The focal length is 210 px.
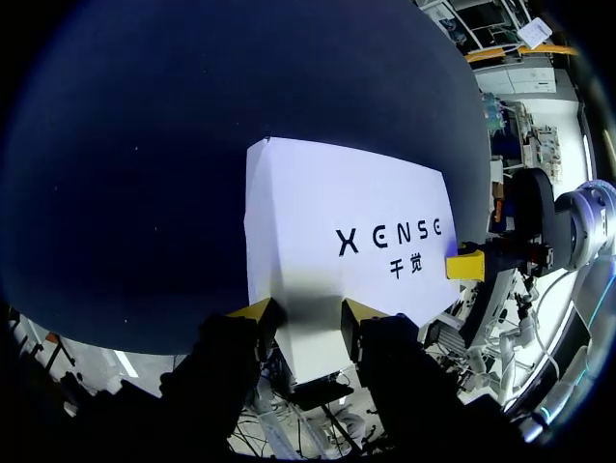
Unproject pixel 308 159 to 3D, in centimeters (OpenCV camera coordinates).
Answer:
(0.0, -3.9, 10.4)

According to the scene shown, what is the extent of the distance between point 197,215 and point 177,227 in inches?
0.73

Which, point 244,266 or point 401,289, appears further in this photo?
point 244,266

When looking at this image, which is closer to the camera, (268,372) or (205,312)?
(205,312)

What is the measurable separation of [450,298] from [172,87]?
12.33 inches

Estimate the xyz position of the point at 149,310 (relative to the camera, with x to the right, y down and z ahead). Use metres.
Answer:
(-0.133, 0.068, 0.123)

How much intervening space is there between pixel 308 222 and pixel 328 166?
3.5 cm

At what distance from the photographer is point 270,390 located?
0.83m

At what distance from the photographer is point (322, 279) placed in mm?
103

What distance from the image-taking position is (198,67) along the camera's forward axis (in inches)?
4.18

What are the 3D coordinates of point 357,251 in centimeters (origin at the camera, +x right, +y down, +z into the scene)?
(2.8, 1.2, 11.4)

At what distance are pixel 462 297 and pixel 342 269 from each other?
223.9cm

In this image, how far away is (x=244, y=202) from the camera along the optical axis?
0.483 feet

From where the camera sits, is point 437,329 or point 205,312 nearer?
point 205,312

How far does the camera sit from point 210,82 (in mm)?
115

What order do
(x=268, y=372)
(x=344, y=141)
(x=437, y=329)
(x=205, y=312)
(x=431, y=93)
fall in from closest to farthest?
(x=205, y=312) < (x=344, y=141) < (x=431, y=93) < (x=268, y=372) < (x=437, y=329)

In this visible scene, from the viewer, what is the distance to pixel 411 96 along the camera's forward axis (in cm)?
20.8

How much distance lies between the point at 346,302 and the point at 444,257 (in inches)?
4.91

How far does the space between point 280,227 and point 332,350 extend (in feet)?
0.24

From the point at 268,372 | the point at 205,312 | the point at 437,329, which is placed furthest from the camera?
the point at 437,329

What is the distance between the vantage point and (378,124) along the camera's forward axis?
189 mm

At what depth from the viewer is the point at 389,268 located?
0.406 ft

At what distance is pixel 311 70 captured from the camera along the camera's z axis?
0.15 metres
